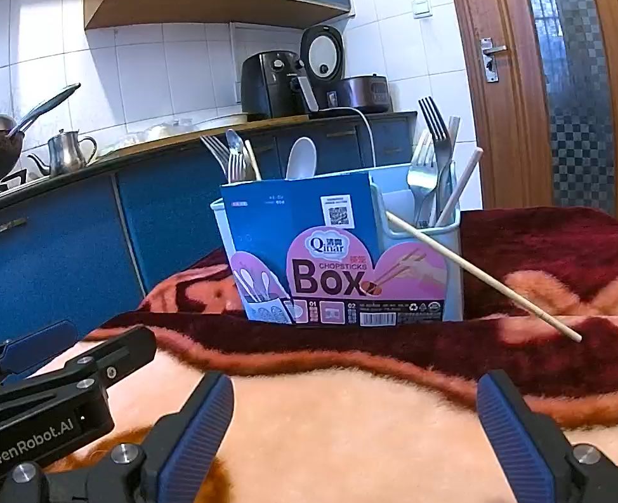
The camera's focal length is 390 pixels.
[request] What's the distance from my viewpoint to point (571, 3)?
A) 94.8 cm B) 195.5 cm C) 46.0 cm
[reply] A
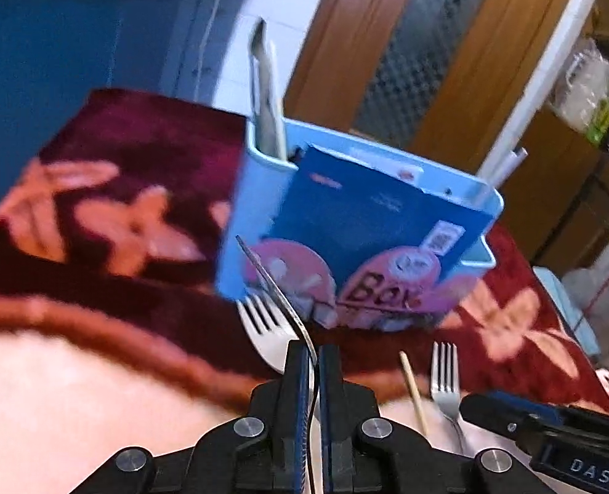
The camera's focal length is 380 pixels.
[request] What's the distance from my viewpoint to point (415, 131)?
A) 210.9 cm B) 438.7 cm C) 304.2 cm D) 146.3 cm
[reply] D
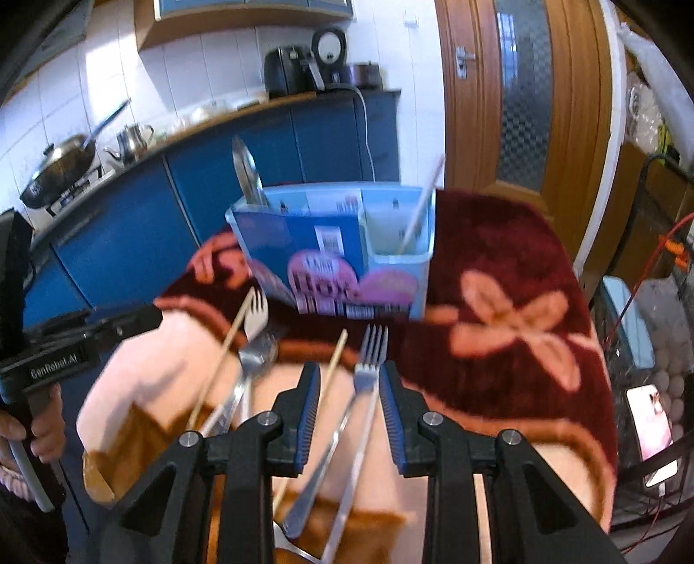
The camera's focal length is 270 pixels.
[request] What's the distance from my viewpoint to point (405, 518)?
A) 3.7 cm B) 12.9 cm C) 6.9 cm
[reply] B
